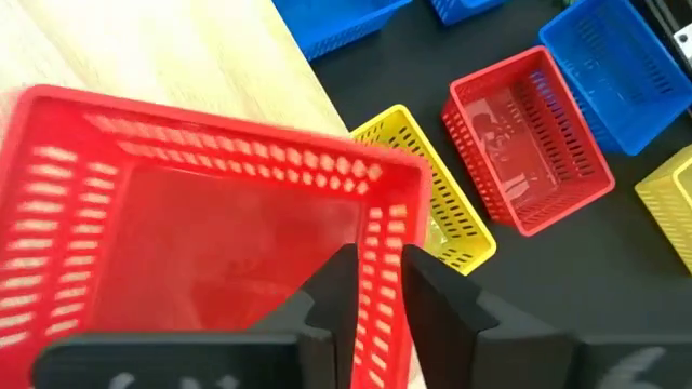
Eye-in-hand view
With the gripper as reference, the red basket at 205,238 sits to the left.
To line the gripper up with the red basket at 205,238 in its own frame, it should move 3.1 inches to the left and 0.8 inches down.
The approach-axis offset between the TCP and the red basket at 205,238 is 2.2 inches.
